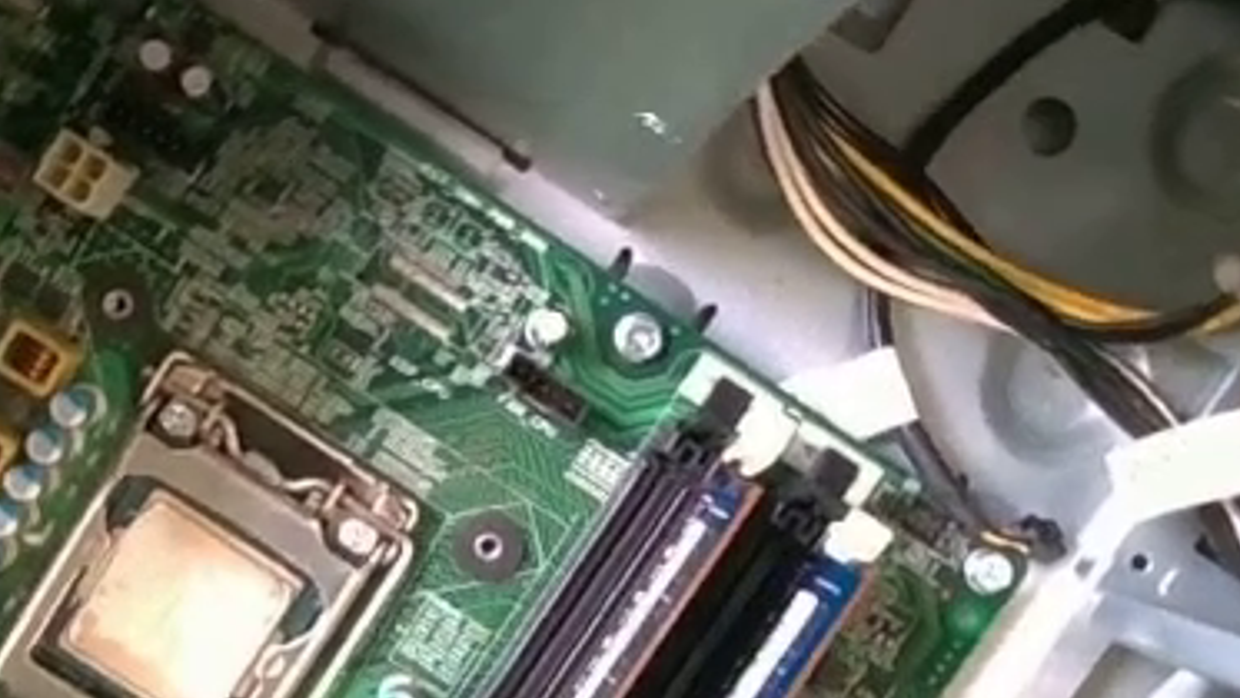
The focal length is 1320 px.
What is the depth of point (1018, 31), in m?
0.226
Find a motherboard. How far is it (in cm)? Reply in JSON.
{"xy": [104, 500], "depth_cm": 22.2}
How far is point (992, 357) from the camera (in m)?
0.232
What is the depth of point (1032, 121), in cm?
22.7
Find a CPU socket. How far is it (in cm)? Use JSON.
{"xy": [217, 583], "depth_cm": 22.2}
